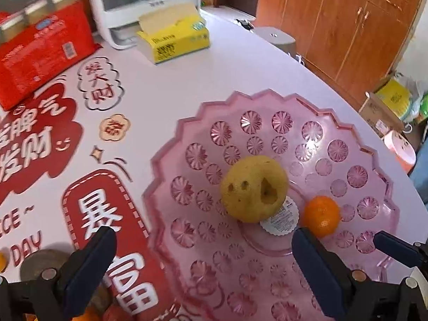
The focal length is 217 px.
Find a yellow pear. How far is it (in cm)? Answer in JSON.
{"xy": [254, 188], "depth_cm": 19.4}
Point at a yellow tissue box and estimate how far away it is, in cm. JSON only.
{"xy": [175, 35], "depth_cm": 36.9}
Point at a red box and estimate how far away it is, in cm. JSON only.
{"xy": [38, 45], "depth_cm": 31.1}
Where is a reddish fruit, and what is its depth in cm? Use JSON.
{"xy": [119, 318], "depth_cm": 16.1}
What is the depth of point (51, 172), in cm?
27.0
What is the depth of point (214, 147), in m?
0.24
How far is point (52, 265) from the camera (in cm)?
17.9
